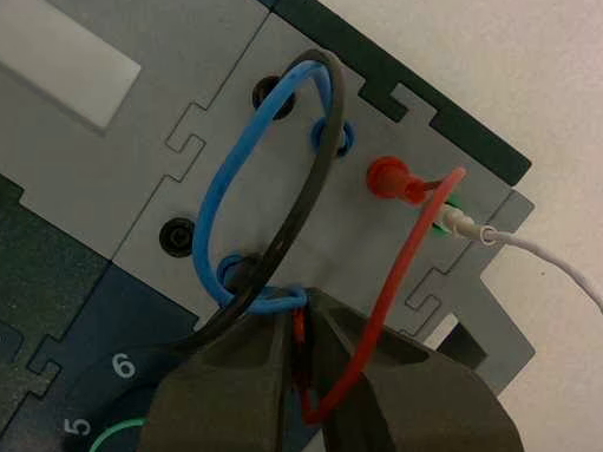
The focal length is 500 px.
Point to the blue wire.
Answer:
[215,188]

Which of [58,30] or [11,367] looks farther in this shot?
[11,367]

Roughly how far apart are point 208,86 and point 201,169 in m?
0.03

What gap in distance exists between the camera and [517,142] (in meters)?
0.26

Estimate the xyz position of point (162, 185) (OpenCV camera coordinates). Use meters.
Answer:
(-0.047, -0.013, 0.165)

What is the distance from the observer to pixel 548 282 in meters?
0.28

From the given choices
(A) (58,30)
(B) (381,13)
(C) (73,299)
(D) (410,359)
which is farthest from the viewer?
(B) (381,13)

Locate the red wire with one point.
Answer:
(387, 292)

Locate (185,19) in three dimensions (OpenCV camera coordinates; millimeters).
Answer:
(-36, -65, 153)

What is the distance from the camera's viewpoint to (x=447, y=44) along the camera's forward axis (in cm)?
24.3

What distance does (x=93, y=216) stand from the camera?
0.17m

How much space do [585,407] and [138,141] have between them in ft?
0.95

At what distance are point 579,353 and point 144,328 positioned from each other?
242 millimetres

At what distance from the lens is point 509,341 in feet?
0.61

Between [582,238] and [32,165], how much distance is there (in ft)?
0.86

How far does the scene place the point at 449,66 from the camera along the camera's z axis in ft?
0.81

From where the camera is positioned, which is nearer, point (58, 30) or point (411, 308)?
point (58, 30)

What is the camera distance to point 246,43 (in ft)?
0.51

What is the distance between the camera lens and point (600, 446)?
0.31 metres
